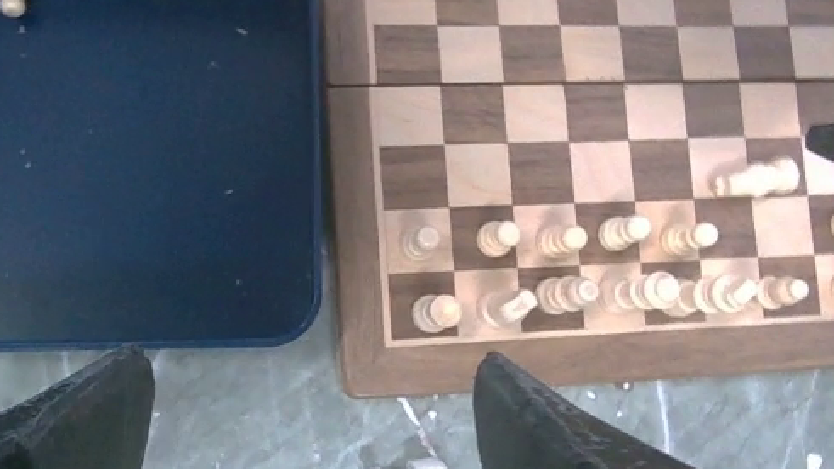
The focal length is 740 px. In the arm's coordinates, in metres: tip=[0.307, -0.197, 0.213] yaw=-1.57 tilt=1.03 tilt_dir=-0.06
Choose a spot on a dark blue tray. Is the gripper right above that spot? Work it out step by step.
Dark blue tray: pixel (85, 186)
Going straight down, the gripper lands at: (283, 371)
Error right in the image ≈ -0.096 m
Error up in the image ≈ 0.085 m
Image right, in the arm's axes = (cos(yaw), sin(yaw)) = (cos(-1.57), sin(-1.57)) = (0.001, -1.000)
Image up, in the arm's axes = (-sin(yaw), cos(yaw)) = (1.000, 0.001)
Move = error right * image right + error up * image up = -0.096 * (0.001, -1.000) + 0.085 * (1.000, 0.001) = (0.085, 0.096) m
Target = tip + move = (0.307, -0.197) + (0.085, 0.096) = (0.392, -0.101) m
Distance to move = sqrt(0.085^2 + 0.096^2) = 0.128 m
Lined up (within 0.02 m)? 0.128 >= 0.02, so no
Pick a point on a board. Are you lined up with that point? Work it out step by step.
Board: pixel (556, 90)
Going straight down, the gripper lands at: (283, 371)
Error right in the image ≈ 0.126 m
Error up in the image ≈ 0.136 m
Image right, in the arm's axes = (cos(yaw), sin(yaw)) = (cos(-1.57), sin(-1.57)) = (0.001, -1.000)
Image up, in the arm's axes = (-sin(yaw), cos(yaw)) = (1.000, 0.001)
Move = error right * image right + error up * image up = 0.126 * (0.001, -1.000) + 0.136 * (1.000, 0.001) = (0.136, -0.126) m
Target = tip + move = (0.307, -0.197) + (0.136, -0.126) = (0.443, -0.323) m
Distance to move = sqrt(0.136^2 + (-0.126)^2) = 0.185 m
Lined up (within 0.02 m)? 0.185 >= 0.02, so no
